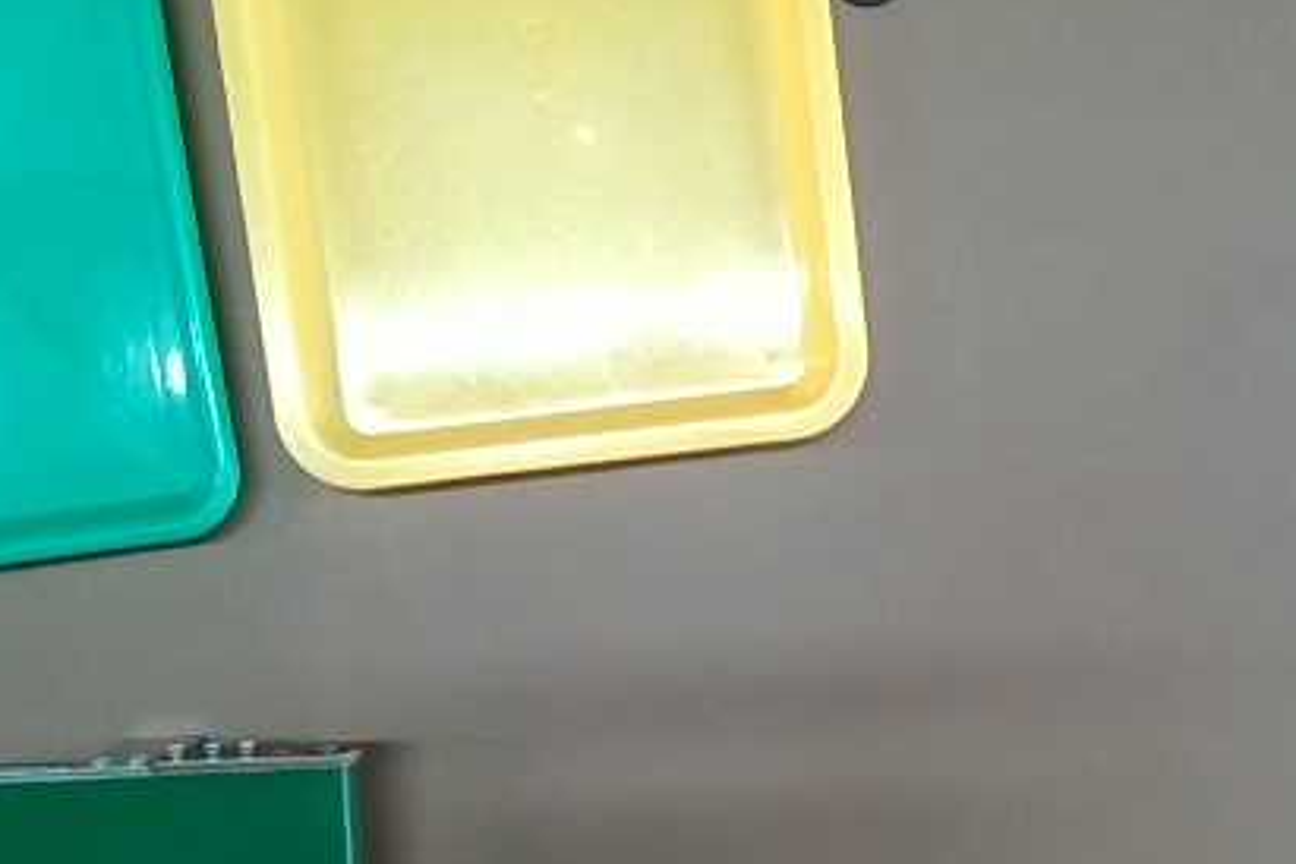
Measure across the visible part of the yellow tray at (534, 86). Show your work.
Real size ≈ 26.3 cm
Edge pixels: (237, 158), (835, 92)
Size in pixels = √((835 - 237)² + (158 - 92)²) = 602 px
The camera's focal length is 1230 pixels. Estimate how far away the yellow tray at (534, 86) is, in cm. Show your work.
Depth = focal length × real size / size in pixels = 1230 × 26.3 / 602 = 53.7 cm
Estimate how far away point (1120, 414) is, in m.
0.590
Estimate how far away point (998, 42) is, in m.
0.571
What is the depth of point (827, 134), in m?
0.545
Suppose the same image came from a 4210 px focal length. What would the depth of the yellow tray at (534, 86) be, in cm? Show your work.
Depth = focal length × real size / size in pixels = 4210 × 26.3 / 602 = 183.9 cm
